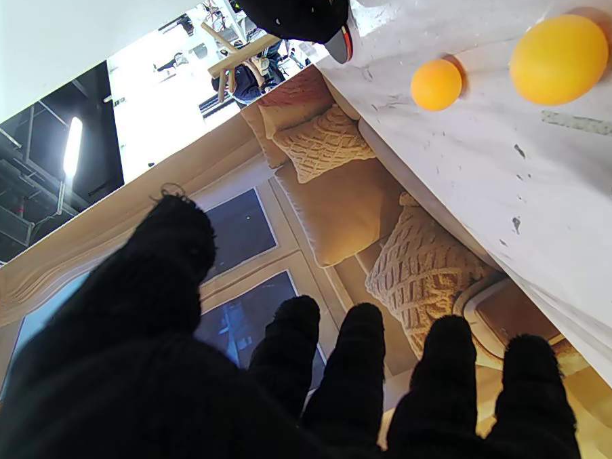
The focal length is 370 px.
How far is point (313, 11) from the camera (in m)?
0.404
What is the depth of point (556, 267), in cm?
32.1
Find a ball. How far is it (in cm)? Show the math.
Position in the image: (560, 51)
Edge pixels: (540, 22), (577, 97)
Apparent size = √((577 − 540)² + (97 − 22)²) = 84 px
Physical size ≈ 3.8 cm
Depth = focal length × physical size ÷ apparent size = 370 × 3.8 ÷ 84 = 16.7 cm
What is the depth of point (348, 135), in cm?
85.1
